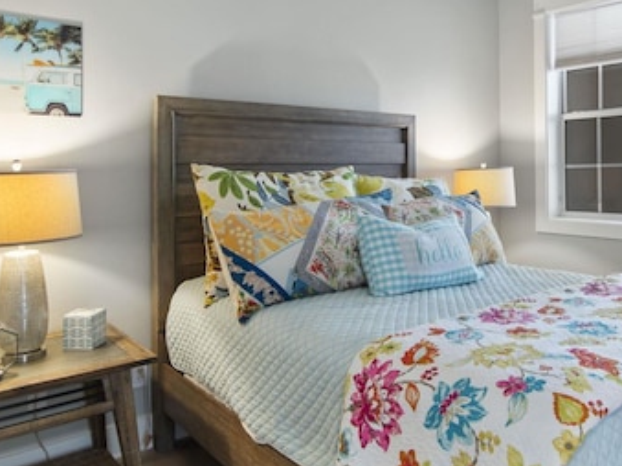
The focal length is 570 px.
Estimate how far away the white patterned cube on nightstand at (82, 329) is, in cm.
199.9
